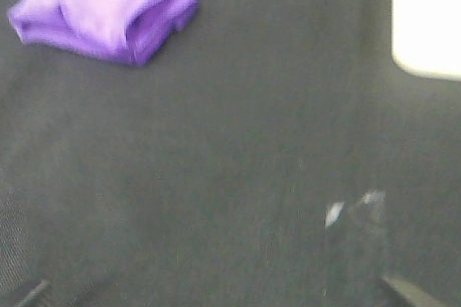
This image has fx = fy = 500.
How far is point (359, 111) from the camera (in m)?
0.465
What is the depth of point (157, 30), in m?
0.522
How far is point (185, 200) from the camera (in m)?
0.415
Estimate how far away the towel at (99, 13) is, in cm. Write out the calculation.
Actual span ≈ 19.5 cm
Endpoints: (8, 13), (194, 13)
Span in the image = 194 − 8 = 186 px
Distance = focal length × actual span ÷ span in the image = 500 × 19.5 ÷ 186 = 52.4 cm
